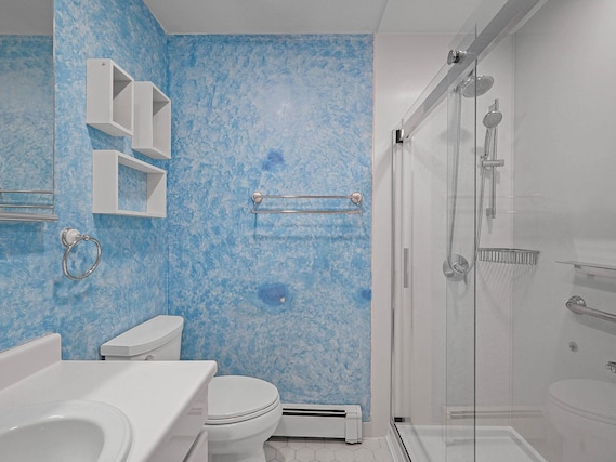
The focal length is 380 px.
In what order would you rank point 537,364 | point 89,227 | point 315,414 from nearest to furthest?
point 537,364
point 89,227
point 315,414

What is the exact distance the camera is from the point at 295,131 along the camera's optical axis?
7.11ft

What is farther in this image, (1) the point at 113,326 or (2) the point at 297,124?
(2) the point at 297,124

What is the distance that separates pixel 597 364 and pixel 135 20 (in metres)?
2.16

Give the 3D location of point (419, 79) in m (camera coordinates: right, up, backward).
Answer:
(0.63, 0.85, -2.15)

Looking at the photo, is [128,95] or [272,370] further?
[272,370]

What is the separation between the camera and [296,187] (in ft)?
7.12

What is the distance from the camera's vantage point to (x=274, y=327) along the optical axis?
2176 millimetres

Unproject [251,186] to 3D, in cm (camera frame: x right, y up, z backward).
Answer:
(-32, 25, -218)

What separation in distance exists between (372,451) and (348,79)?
79.5 inches

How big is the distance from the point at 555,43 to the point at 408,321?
1.35m

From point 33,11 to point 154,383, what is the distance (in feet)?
3.67

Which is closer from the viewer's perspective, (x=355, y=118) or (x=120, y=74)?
(x=120, y=74)

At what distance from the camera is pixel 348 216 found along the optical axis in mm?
2168

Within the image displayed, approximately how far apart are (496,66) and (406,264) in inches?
42.1

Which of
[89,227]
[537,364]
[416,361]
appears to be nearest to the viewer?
[537,364]

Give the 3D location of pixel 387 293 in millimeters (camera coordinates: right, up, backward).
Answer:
(448, -355, -2171)

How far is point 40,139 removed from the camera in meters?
1.13

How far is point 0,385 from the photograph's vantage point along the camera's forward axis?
3.25 ft

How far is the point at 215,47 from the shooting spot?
7.17 ft

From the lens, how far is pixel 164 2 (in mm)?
1908

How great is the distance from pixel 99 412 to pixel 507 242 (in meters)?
1.10

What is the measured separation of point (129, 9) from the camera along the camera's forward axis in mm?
1759
